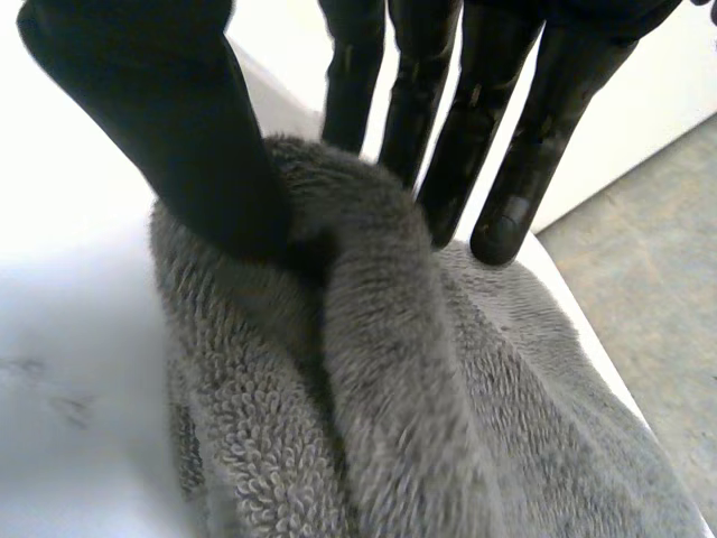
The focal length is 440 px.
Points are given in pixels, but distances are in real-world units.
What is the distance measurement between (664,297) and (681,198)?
0.166 metres

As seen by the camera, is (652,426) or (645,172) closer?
(652,426)

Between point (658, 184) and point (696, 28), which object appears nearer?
point (696, 28)

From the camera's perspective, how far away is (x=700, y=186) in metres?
0.669

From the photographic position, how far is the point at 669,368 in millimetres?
597

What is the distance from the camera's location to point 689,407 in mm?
562

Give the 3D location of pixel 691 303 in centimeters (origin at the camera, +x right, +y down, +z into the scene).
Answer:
(47.2, 5.3, 61.1)

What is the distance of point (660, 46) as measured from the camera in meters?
0.604

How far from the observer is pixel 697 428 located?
0.547 metres

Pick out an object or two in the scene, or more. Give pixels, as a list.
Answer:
- towel (370, 426)

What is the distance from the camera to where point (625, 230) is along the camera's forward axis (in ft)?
2.386

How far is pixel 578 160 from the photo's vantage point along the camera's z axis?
0.726m

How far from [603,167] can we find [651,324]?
0.274m

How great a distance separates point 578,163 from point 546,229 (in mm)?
148

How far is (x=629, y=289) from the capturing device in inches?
26.87

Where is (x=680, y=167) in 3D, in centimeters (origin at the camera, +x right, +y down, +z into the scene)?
(52.5, -15.8, 70.4)

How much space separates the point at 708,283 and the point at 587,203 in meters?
0.247
